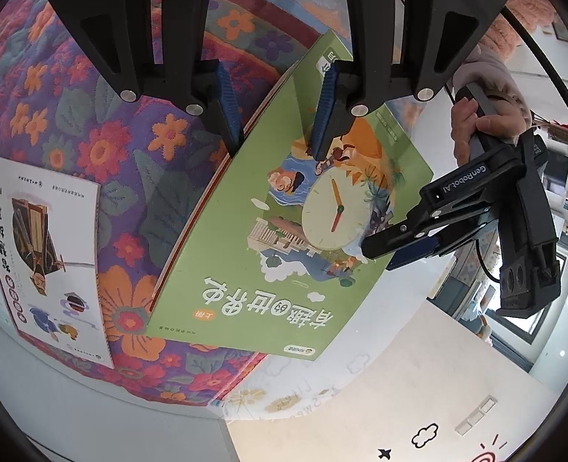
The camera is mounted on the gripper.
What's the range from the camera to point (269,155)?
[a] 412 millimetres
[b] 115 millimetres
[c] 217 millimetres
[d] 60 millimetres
b
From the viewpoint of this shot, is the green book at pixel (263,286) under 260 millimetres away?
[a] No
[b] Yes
b
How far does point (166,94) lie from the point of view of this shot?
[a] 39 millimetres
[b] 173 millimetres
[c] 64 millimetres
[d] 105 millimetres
c
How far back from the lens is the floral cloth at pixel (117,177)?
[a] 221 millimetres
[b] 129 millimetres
b
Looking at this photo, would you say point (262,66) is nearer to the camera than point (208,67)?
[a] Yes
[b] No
b
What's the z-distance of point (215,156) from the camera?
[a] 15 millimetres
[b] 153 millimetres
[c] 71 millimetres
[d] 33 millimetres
b
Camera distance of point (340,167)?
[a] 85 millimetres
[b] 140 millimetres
b
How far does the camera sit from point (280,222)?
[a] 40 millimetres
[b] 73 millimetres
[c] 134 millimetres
c
